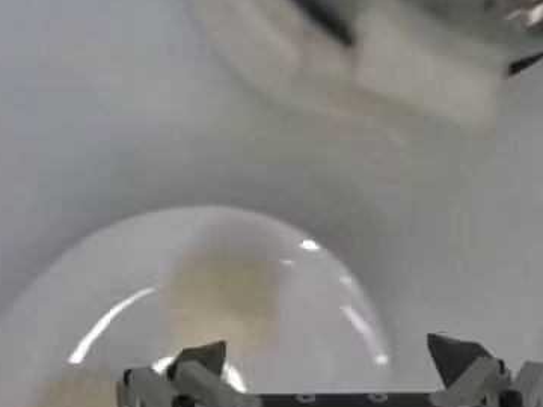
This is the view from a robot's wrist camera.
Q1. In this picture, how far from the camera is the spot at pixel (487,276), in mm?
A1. approx. 489 mm

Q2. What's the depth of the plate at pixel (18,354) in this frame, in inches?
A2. approx. 13.8 in

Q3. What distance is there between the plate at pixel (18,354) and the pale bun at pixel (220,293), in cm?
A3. approx. 14.7 cm

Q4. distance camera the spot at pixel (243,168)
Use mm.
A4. approx. 415 mm

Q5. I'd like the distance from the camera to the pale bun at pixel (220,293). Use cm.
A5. approx. 39.8 cm

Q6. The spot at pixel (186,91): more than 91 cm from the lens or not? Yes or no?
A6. no

